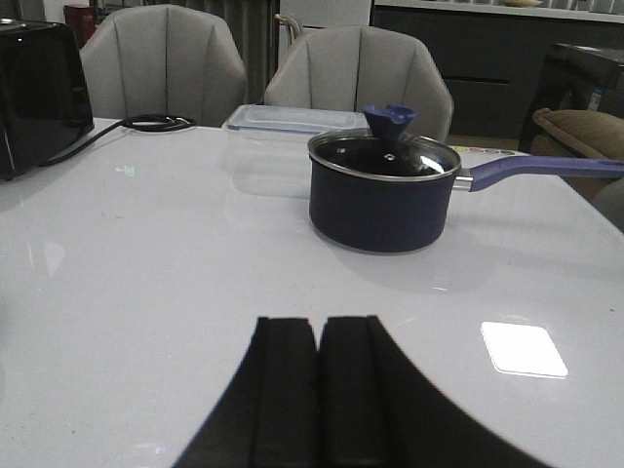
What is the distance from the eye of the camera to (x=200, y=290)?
1.449 ft

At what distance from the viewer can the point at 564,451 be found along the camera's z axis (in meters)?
0.312

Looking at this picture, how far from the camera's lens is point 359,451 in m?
0.076

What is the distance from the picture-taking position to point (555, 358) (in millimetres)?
392

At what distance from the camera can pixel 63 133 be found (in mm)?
720

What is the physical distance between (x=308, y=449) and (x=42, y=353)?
13.89 inches

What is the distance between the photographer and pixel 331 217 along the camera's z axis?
1.731 ft

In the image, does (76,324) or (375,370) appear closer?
(375,370)

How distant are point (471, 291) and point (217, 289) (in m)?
0.244

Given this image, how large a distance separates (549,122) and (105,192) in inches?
59.06

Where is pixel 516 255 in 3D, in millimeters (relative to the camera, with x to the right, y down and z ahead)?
(232, 37, 540)

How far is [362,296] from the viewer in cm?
44.9

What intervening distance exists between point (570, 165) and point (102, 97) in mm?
1302

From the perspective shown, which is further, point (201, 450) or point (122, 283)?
point (122, 283)

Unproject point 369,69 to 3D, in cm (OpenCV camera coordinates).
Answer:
(16.5, -41.9, 131.9)

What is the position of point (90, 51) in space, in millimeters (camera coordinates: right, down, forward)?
(-621, -487, 1375)

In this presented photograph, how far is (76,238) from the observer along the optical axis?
50.9 cm

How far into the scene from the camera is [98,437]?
301 millimetres

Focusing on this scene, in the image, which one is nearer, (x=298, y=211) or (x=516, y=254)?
(x=516, y=254)

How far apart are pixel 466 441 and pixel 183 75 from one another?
1.569 m

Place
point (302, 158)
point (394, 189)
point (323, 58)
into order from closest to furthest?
point (394, 189)
point (302, 158)
point (323, 58)

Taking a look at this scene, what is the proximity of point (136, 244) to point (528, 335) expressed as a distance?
1.271ft

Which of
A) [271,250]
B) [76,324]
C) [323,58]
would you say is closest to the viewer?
[76,324]
